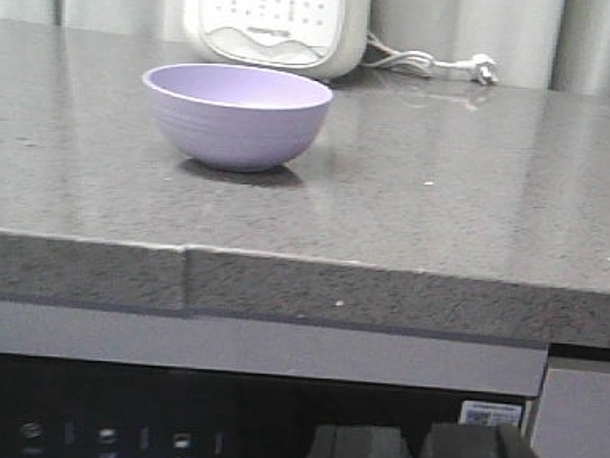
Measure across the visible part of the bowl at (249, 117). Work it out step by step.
Actual size ≈ 11.6 cm
Edges: (154, 117), (323, 117)
Size in the image = 323 - 154 = 169 px
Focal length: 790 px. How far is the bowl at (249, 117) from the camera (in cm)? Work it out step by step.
Distance from the camera = focal length · actual size / size in the image = 790 · 11.6 / 169 = 54.2 cm
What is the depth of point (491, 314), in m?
0.479
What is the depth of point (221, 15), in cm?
83.1
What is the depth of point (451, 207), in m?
0.574
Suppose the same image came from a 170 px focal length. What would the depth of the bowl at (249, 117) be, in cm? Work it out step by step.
Distance from the camera = focal length · actual size / size in the image = 170 · 11.6 / 169 = 11.7 cm
